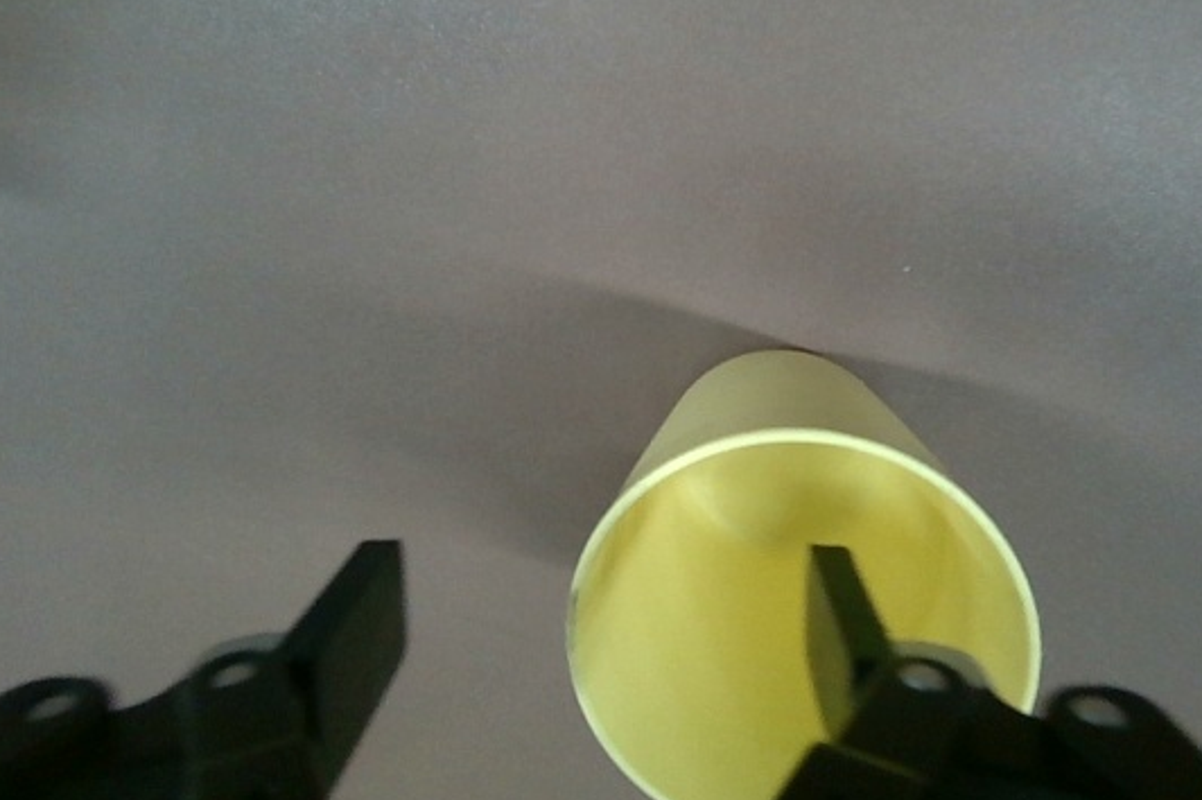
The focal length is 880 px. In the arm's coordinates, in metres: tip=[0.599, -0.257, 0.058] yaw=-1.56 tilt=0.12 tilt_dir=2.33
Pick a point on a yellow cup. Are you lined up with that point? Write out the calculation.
Yellow cup: pixel (674, 552)
Going straight down, the gripper lands at: (602, 612)
Offset right in the image: about 0.011 m
Offset up in the image: about -0.008 m (as if seen from straight overhead; perspective puts the point's pixel above the landing spot)
Image right, in the arm's axes = (cos(yaw), sin(yaw)) = (cos(-1.56), sin(-1.56)) = (0.011, -1.000)
Image up, in the arm's axes = (-sin(yaw), cos(yaw)) = (1.000, 0.011)
Move = offset right * image right + offset up * image up = 0.011 * (0.011, -1.000) + (-0.008) * (1.000, 0.011) = (-0.008, -0.011) m
Target = tip + move = (0.599, -0.257) + (-0.008, -0.011) = (0.591, -0.268) m
Length of the move = sqrt((-0.008)^2 + (-0.011)^2) = 0.014 m
Lined up (within 0.02 m)? 0.014 < 0.02, so yes
